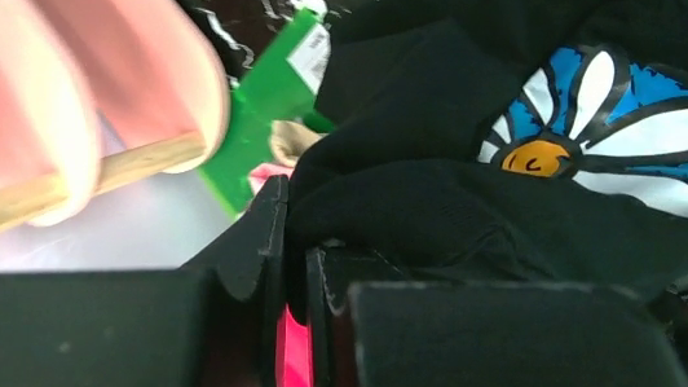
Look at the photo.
Query: From the tips of the fingers, how far forward along the approach axis is the white label near (309,58)?
a) 28 cm b) 45 cm c) 17 cm
Result: a) 28 cm
Query: From the tips of the fingers, how far forward along the approach axis is the black cloth near (631,11)?
a) 2 cm b) 4 cm c) 9 cm d) 19 cm
Result: d) 19 cm
Query: You're trying to reach the black cloth near (631,11). Move left or right?
a) right b) left
Result: a) right
